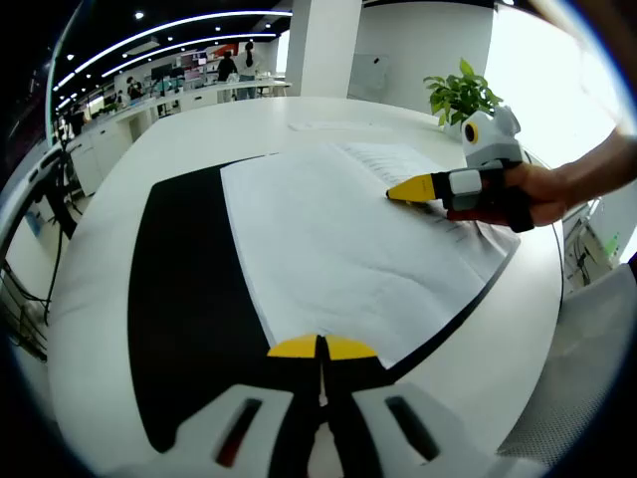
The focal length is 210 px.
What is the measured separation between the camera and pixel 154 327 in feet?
0.347

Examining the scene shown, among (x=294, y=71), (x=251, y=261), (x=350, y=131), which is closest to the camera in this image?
(x=251, y=261)

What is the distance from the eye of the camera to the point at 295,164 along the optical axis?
0.893ft

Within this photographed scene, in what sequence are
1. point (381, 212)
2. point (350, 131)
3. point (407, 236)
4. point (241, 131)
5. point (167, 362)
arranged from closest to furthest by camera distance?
1. point (167, 362)
2. point (407, 236)
3. point (381, 212)
4. point (241, 131)
5. point (350, 131)

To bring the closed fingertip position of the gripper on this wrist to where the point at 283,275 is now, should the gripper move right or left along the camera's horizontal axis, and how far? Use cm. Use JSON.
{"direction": "left", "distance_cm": 3.1}

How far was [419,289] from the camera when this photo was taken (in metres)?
0.149

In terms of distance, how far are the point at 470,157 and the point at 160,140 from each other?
2.095ft

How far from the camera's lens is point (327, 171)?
0.862ft

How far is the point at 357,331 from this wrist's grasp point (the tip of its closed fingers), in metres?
0.022

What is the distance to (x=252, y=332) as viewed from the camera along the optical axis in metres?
0.120

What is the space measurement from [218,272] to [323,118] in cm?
52.9

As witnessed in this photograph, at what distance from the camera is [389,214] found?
0.689ft

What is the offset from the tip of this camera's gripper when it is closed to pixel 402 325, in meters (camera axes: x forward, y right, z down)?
(0.013, 0.053, 0.001)

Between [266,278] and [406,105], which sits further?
[406,105]

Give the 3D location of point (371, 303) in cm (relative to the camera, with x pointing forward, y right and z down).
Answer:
(14.0, 3.6, 4.5)

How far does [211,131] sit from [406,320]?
0.512m

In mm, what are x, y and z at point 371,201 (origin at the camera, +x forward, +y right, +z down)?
(223, 56, -41)

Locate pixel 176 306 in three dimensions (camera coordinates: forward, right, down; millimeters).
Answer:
(121, -106, 49)

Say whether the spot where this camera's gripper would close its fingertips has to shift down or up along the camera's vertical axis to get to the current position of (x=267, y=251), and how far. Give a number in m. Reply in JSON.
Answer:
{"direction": "up", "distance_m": 0.049}

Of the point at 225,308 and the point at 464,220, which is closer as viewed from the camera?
the point at 225,308

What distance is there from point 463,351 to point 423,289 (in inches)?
2.49

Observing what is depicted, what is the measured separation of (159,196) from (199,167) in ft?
0.262

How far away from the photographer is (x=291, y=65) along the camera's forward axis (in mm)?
2118

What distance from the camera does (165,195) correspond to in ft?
0.693

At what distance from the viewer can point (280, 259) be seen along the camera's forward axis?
161mm

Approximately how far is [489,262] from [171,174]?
43.4 centimetres

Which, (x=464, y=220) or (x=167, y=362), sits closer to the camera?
(x=167, y=362)
